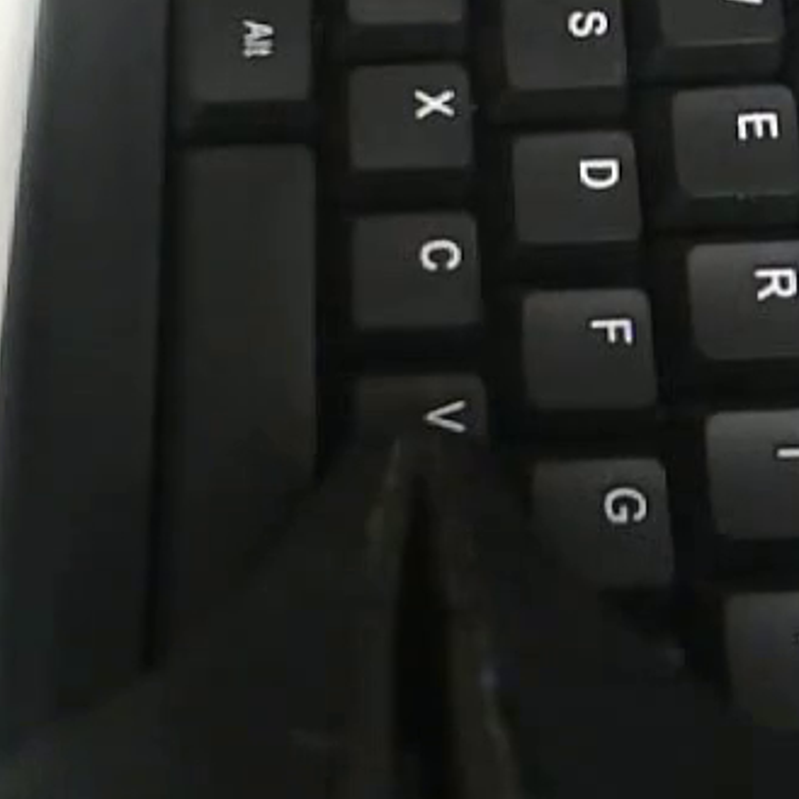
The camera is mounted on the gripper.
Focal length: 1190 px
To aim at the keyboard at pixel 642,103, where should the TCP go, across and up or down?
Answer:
2.8 centimeters right, 4.0 centimeters up
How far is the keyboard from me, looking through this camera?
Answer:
14.5 centimeters
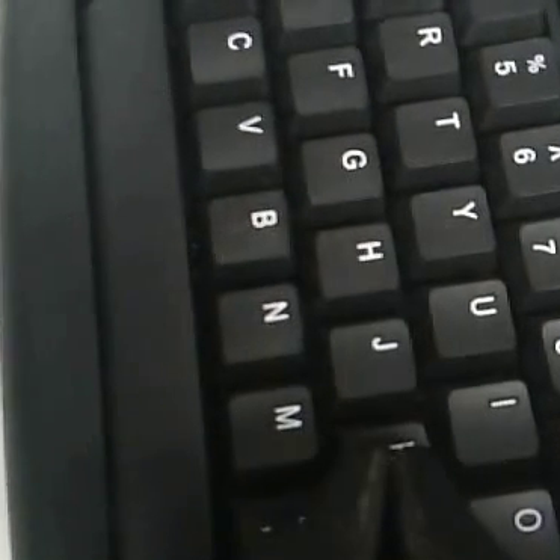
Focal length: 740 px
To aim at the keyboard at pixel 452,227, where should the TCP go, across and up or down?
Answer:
1.3 centimeters right, 4.3 centimeters up
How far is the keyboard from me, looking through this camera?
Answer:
14.0 centimeters
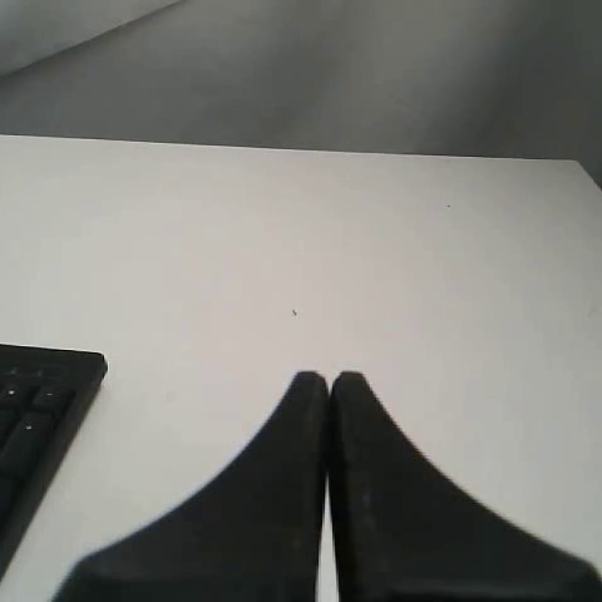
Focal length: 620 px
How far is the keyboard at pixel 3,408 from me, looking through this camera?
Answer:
32.0 centimeters
